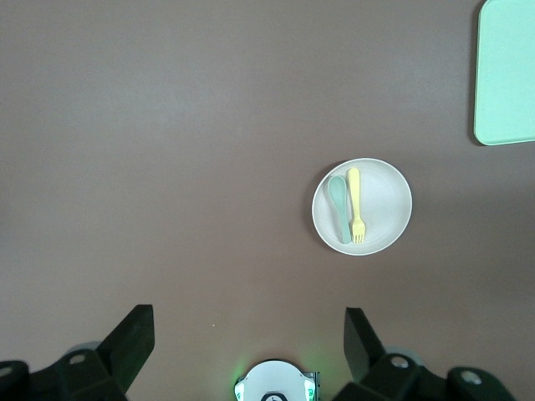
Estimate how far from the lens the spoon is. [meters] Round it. 0.64 m
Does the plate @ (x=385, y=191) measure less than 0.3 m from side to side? yes
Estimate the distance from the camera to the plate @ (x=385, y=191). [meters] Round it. 0.66 m
